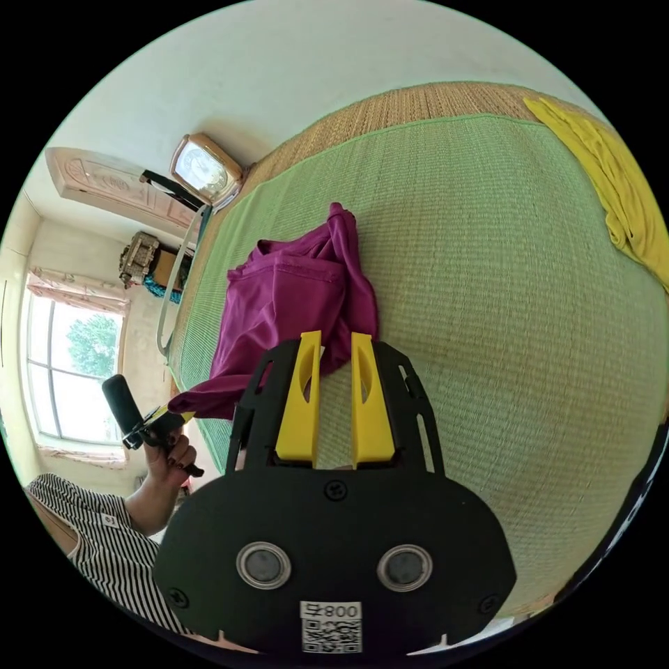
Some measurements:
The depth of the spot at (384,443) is 6.3 centimeters.
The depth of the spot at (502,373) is 13.3 centimeters.
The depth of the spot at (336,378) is 23.0 centimeters.
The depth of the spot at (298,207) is 35.4 centimeters.
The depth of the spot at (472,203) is 16.2 centimeters.
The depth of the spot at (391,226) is 22.5 centimeters.
